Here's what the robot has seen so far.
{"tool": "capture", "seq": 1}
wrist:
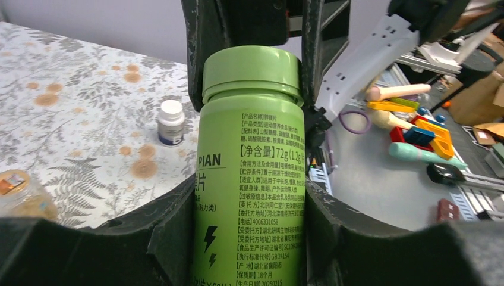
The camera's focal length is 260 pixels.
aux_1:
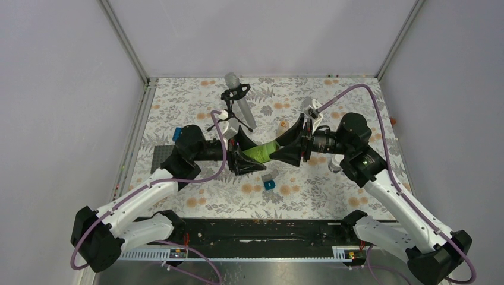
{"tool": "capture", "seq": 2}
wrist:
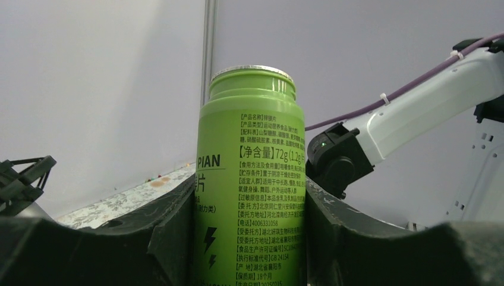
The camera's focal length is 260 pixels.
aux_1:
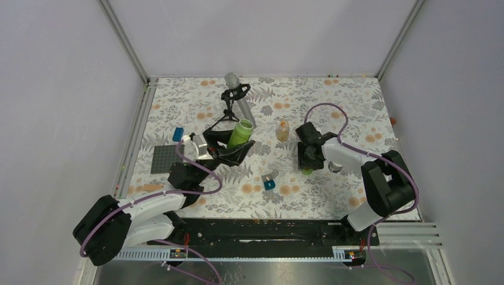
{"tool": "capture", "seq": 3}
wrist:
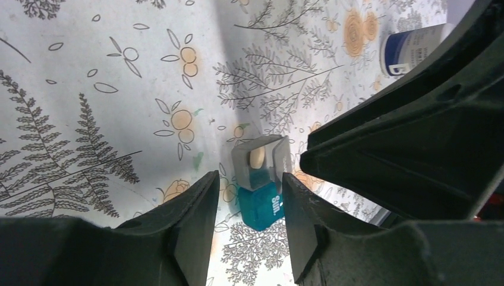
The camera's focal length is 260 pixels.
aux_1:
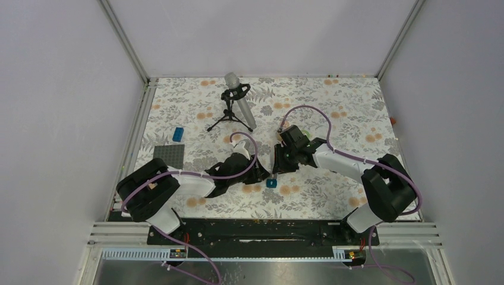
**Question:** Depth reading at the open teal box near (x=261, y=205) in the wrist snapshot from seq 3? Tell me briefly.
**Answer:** About 16.3 cm from the camera.

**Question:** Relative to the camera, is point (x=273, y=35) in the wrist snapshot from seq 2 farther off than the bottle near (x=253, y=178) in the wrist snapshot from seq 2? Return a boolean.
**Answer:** True

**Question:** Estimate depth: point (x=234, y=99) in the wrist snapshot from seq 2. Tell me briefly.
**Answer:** Somewhere near 9.9 cm.

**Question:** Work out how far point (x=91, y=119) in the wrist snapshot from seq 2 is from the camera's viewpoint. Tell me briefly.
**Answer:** It's 61.3 cm away.

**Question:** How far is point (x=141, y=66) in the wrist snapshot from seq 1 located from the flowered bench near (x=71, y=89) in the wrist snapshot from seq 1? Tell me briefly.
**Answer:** Around 17.8 cm.

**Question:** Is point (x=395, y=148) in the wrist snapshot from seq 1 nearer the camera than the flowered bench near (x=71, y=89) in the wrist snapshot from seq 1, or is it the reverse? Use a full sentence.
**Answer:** The flowered bench near (x=71, y=89) in the wrist snapshot from seq 1 is in front.

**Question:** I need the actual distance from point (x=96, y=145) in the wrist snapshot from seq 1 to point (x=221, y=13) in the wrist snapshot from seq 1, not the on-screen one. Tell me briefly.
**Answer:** Approximately 43.5 cm.

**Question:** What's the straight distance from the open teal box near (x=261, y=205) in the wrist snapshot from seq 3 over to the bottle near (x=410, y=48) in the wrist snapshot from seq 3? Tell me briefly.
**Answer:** Estimated: 25.8 cm.

